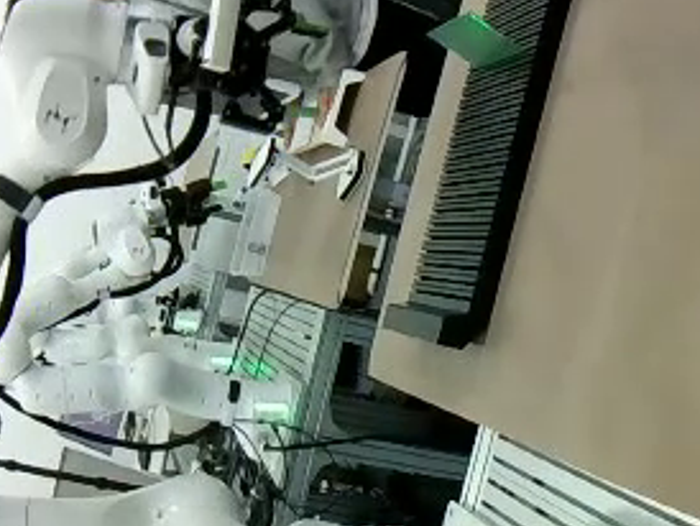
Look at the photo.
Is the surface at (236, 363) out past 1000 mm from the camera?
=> yes
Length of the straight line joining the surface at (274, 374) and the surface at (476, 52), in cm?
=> 151.1 cm
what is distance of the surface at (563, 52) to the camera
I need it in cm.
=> 89.7 cm
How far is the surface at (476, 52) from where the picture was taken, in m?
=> 1.010 m
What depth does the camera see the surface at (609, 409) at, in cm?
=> 66.2 cm
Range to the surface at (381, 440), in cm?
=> 224.9 cm
